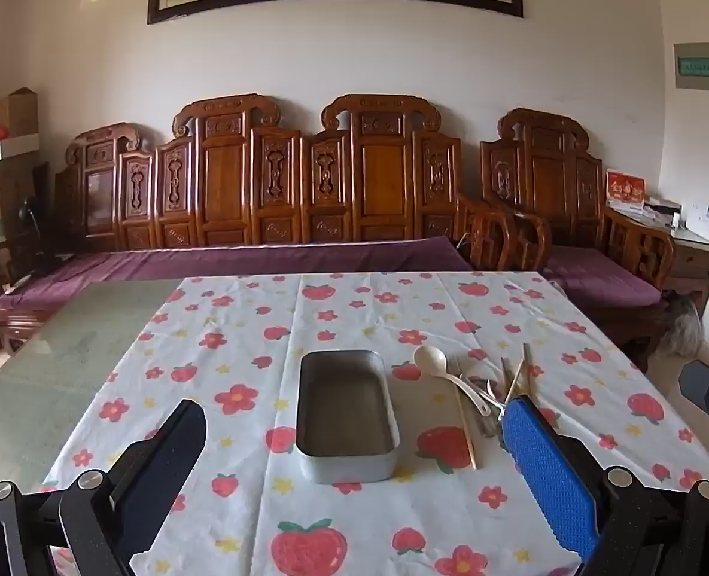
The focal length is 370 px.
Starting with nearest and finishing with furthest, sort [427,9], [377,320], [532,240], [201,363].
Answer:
[201,363] → [377,320] → [532,240] → [427,9]

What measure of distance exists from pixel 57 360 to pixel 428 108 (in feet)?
5.250

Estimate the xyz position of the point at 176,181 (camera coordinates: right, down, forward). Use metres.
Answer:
(-0.821, -0.497, 1.514)

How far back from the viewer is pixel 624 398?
0.492m

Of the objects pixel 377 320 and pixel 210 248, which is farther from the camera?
pixel 210 248

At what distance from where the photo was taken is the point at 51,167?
1.467 meters

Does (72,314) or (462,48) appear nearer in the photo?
(72,314)

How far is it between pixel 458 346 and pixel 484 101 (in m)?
1.347

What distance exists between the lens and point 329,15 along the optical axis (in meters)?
1.316

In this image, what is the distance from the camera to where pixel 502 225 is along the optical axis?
3.508ft

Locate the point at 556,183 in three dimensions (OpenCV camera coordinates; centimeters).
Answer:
(97.3, -50.9, 154.0)

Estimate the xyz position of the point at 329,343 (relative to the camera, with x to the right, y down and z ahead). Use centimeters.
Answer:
(-4.6, 10.3, 67.5)

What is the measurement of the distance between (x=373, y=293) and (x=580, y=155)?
4.705 ft

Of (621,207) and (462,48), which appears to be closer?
(462,48)

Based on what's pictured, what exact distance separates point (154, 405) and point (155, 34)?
1747mm

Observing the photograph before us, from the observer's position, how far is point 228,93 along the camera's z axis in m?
1.440

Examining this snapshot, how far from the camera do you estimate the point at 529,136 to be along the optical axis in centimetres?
149.3

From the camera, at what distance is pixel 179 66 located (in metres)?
1.366

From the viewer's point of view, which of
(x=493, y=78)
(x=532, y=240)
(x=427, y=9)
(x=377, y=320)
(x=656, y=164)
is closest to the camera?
(x=377, y=320)

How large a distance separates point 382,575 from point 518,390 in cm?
37.0

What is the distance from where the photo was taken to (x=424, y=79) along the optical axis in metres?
1.449

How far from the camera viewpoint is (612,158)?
61.20 inches

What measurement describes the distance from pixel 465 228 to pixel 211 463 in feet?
4.320
